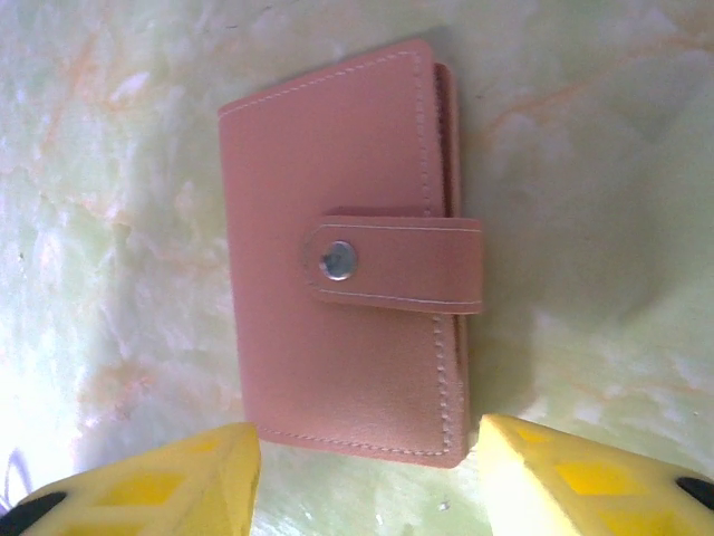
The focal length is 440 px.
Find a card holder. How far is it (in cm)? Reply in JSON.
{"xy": [355, 251], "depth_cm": 9.8}
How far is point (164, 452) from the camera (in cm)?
7.7
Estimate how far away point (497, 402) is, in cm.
11.3
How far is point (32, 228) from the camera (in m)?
0.249
